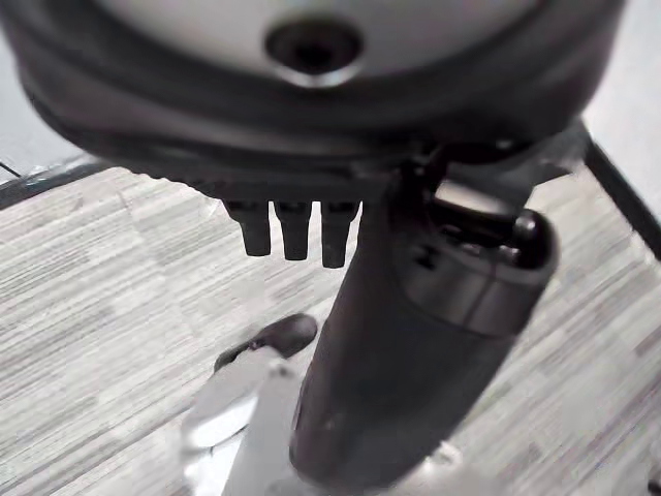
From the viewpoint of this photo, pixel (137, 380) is 55 cm away.
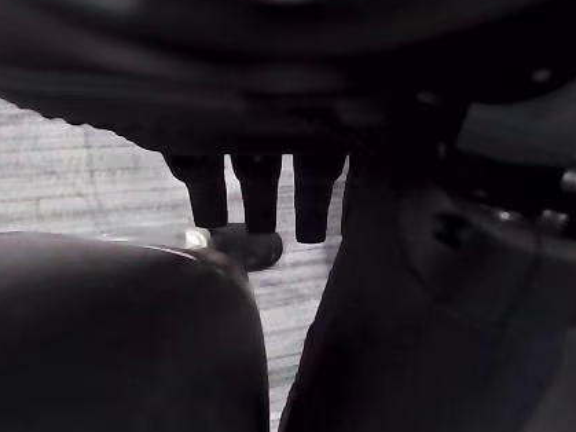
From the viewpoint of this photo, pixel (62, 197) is 57 cm away.
